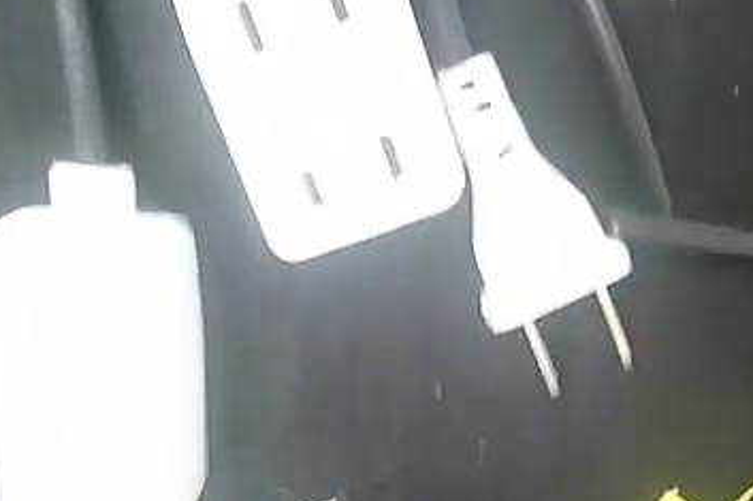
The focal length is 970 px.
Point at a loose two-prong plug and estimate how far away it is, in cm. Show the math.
Location: (534, 250)
Endpoints: (473, 234), (595, 212)
Size in the image = √((595 - 473)² + (234 - 212)²) = 124 px
True size ≈ 1.9 cm
Distance from the camera = focal length × true size / size in the image = 970 × 1.9 / 124 = 14.9 cm
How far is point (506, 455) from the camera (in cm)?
16.8
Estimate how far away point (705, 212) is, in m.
0.154
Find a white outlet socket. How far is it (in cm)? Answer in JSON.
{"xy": [306, 71], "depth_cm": 13.4}
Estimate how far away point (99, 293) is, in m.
0.137
